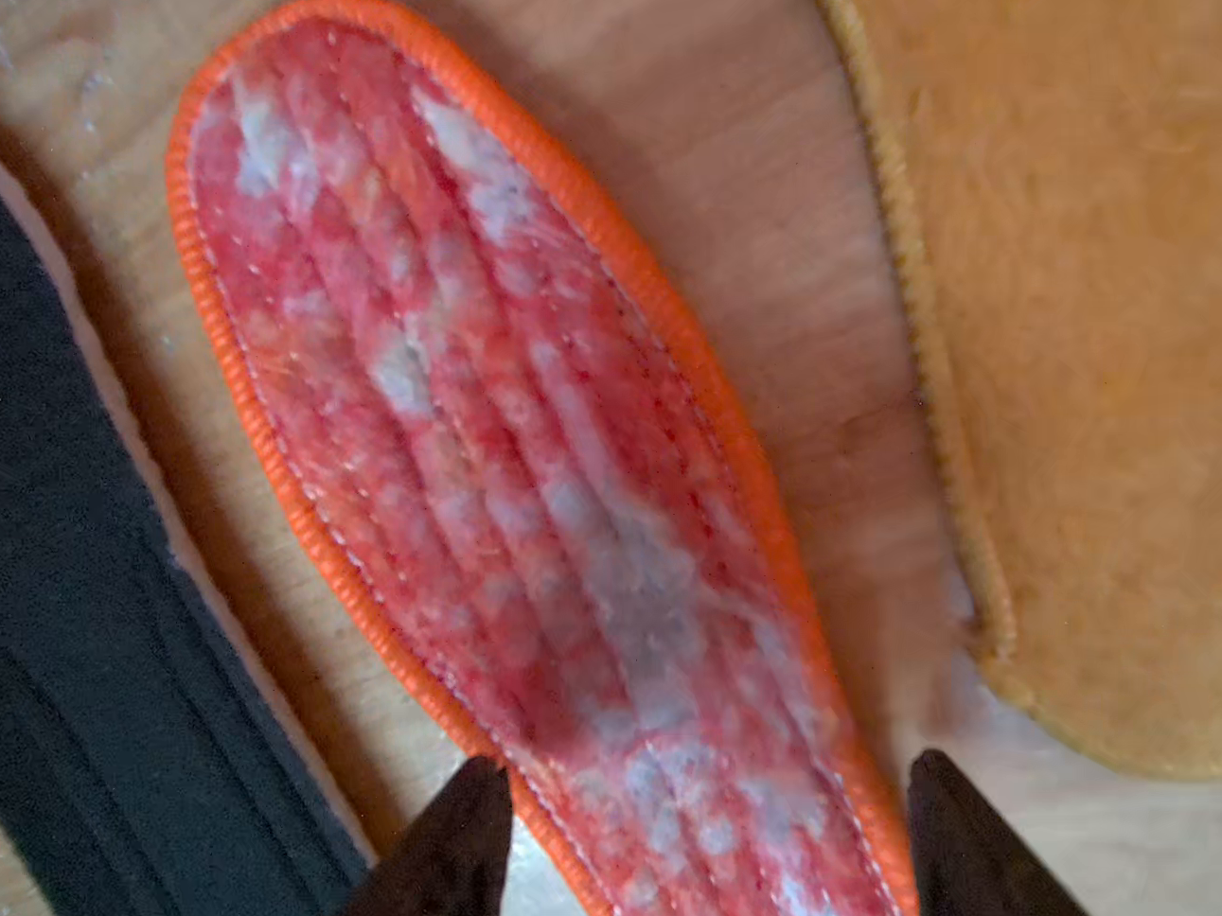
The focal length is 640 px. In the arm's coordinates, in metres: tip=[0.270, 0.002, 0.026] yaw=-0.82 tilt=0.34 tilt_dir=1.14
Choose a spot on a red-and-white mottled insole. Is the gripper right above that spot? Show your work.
Red-and-white mottled insole: pixel (493, 430)
Spot straight below the gripper: (716, 750)
Gap right in the image ≈ -0.035 m
Gap up in the image ≈ 0.049 m
Image right, in the arm's axes = (cos(yaw), sin(yaw)) = (cos(-0.82), sin(-0.82)) = (0.682, -0.731)
Image up, in the arm's axes = (-sin(yaw), cos(yaw)) = (0.731, 0.682)
Move = gap right × image right + gap up × image up = -0.035 × (0.682, -0.731) + 0.049 × (0.731, 0.682) = (0.012, 0.059) m
Target = tip + move = (0.270, 0.002) + (0.012, 0.059) = (0.282, 0.061) m
Length of the move = √(0.012² + 0.059²) = 0.060 m
Lined up (within 0.02 m)? 0.060 ≥ 0.02, so no
